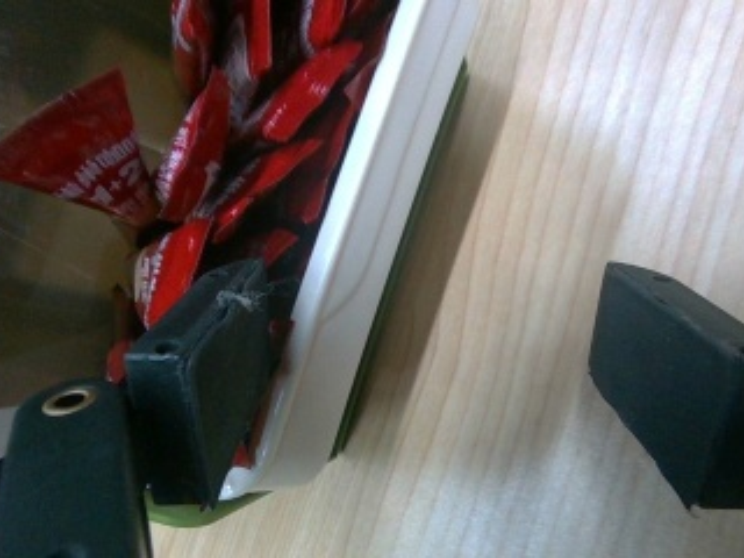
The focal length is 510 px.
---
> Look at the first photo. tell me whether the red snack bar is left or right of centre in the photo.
left
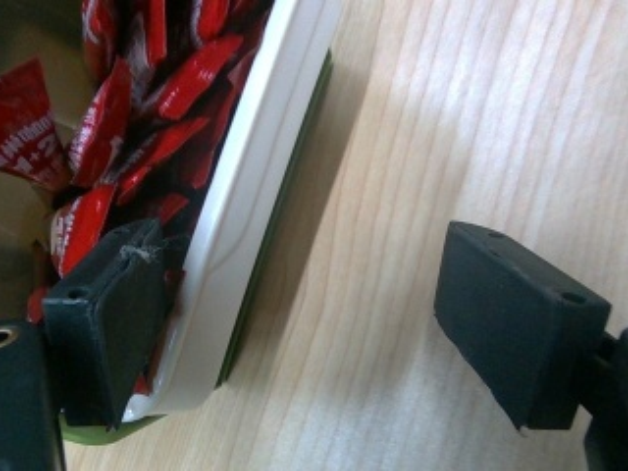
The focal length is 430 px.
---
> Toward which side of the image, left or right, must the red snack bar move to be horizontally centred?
right
